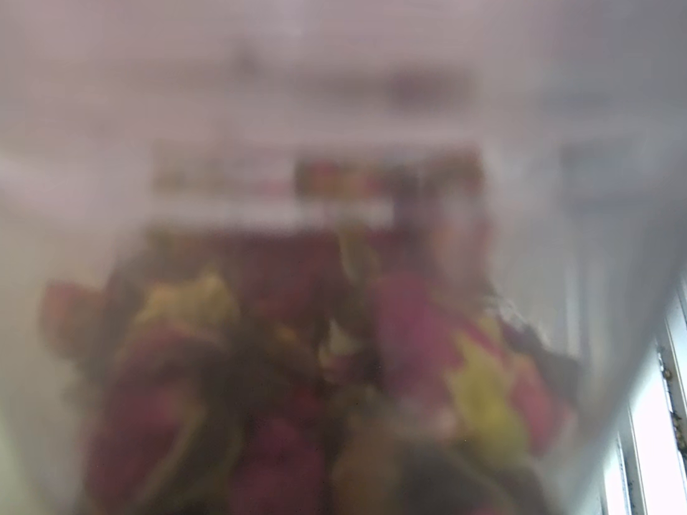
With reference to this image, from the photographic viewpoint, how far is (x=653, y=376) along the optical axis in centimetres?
28.4

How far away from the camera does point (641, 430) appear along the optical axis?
270mm

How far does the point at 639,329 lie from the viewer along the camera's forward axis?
0.296 m

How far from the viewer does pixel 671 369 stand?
28.6 centimetres
